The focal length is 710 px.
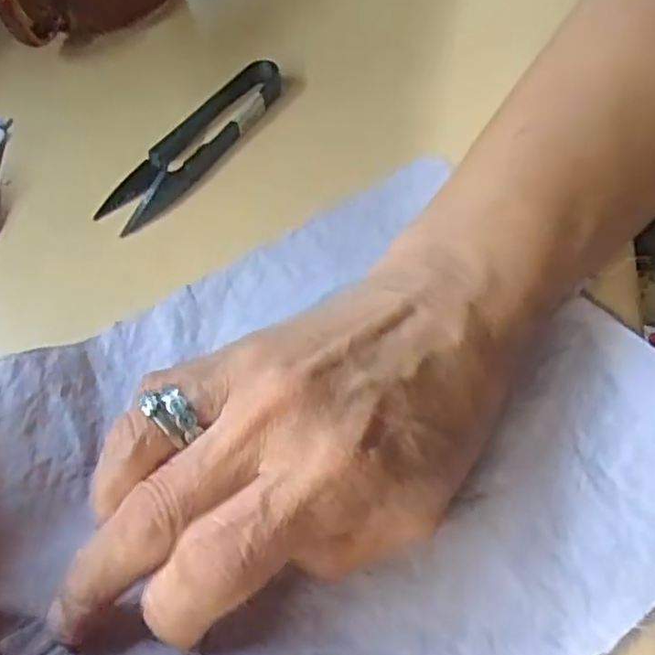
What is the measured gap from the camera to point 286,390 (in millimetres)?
165

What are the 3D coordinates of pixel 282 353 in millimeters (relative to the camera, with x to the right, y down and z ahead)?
(-12, 7, 178)

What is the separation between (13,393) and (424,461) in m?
0.121

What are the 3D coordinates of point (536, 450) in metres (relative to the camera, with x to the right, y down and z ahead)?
(0.059, 0.035, 0.209)

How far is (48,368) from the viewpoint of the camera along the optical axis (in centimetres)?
21.2

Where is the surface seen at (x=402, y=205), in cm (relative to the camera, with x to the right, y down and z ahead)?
(2.8, -4.6, 26.7)

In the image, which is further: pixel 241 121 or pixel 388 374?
pixel 241 121

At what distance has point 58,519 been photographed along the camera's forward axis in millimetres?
194

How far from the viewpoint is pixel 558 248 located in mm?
212

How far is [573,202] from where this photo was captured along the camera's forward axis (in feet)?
0.701

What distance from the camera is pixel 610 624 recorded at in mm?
185

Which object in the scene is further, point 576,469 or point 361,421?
point 576,469

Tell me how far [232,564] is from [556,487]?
0.329ft

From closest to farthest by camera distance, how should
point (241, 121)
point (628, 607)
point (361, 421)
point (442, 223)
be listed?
point (361, 421)
point (628, 607)
point (442, 223)
point (241, 121)

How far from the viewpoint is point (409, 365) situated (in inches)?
7.12

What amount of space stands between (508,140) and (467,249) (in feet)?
0.144

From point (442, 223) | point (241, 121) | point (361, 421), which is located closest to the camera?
point (361, 421)

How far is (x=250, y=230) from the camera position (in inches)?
10.71

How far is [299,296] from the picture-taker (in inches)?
9.51

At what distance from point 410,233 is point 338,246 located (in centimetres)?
4.1

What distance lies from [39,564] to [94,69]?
226 mm

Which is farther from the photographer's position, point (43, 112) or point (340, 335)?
point (43, 112)

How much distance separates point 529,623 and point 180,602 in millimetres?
91
